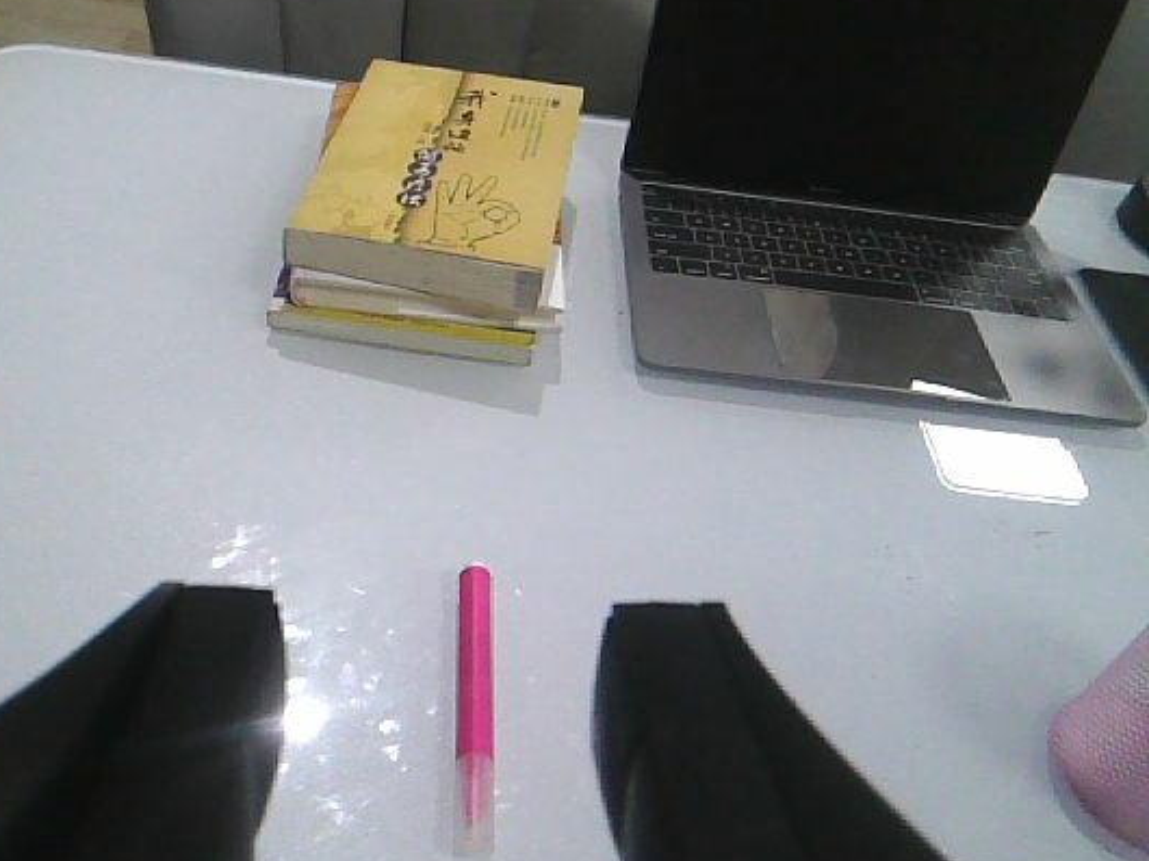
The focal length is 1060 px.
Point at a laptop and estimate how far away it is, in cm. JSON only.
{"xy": [853, 113], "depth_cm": 73.1}
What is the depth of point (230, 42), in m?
0.98
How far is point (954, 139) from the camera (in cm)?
74.0
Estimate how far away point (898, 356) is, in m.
0.64
